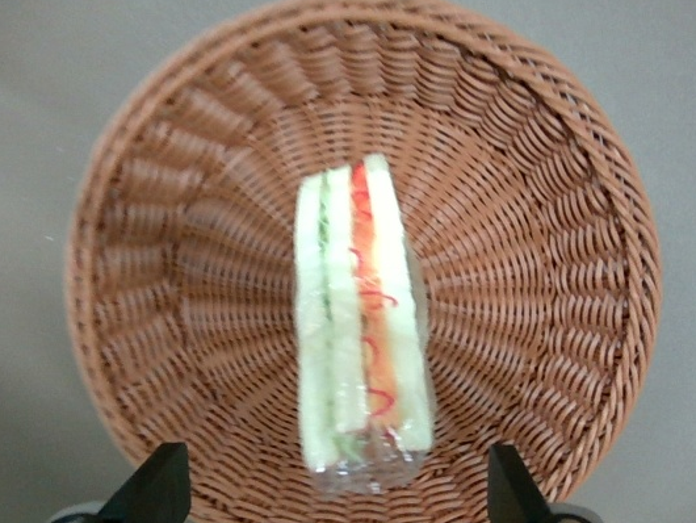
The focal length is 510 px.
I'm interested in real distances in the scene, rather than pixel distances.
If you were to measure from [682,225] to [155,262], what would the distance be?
300 mm

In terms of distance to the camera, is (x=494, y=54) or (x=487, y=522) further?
(x=487, y=522)

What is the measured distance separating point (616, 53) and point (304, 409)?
249 millimetres

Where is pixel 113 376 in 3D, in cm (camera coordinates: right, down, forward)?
(-12.2, 6.0, 27.1)

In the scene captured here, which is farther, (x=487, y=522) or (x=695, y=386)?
(x=695, y=386)

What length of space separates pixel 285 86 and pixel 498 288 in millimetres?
156

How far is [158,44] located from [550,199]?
231 millimetres

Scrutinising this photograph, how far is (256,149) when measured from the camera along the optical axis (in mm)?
286

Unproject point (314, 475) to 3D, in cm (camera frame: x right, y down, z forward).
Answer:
(-1.2, 7.7, 18.1)

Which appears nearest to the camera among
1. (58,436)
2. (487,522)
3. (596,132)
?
(596,132)

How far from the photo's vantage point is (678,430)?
0.297 meters

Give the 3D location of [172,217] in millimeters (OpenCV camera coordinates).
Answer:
(-96, -24, 289)

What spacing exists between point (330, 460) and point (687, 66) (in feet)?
0.909

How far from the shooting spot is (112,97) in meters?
0.301

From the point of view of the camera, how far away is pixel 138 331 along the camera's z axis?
28.5 cm

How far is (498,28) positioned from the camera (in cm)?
22.7

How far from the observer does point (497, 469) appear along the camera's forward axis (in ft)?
0.422

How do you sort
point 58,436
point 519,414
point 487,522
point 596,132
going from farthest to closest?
point 58,436 > point 519,414 > point 487,522 > point 596,132

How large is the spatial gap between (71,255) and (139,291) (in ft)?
0.128

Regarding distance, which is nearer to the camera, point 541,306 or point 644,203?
point 644,203

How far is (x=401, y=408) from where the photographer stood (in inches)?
7.22

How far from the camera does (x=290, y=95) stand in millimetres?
273

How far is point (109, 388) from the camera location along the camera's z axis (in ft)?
0.876
